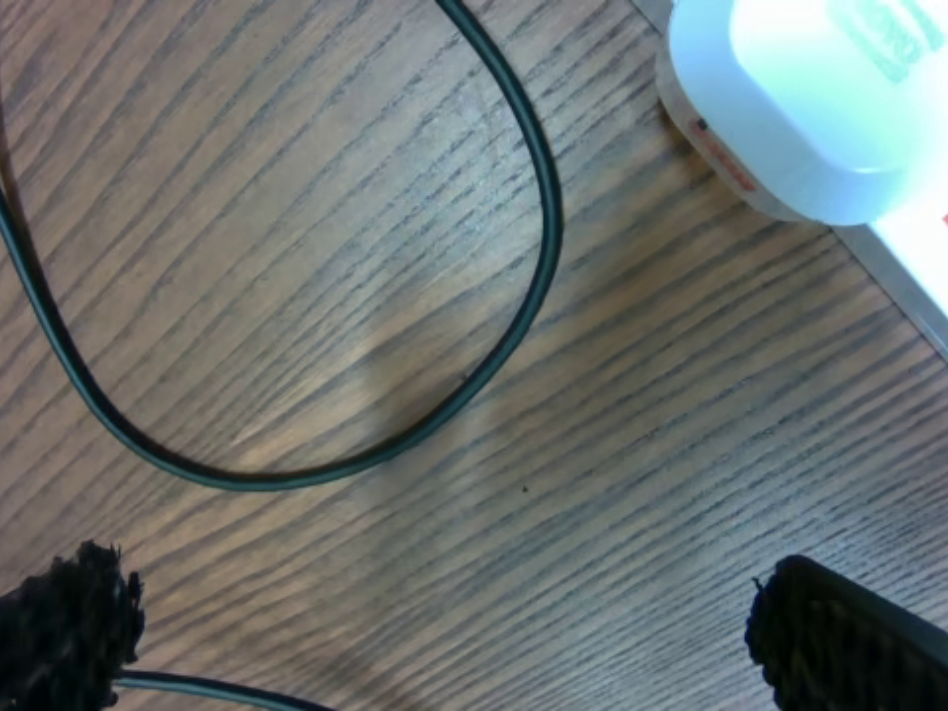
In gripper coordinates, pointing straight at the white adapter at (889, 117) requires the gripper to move up.
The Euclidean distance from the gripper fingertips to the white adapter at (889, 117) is 95 mm.
